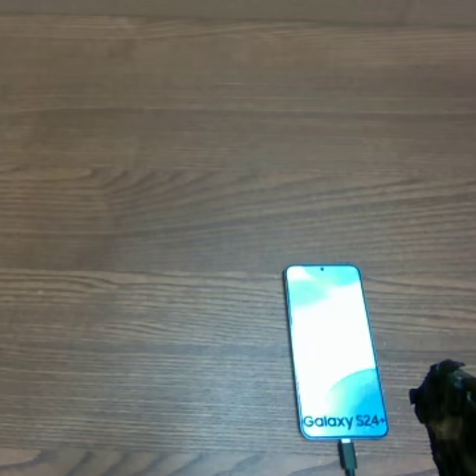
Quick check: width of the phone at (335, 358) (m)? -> 0.076 m
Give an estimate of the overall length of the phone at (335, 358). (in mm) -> 156 mm
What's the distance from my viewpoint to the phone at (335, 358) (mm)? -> 389 mm
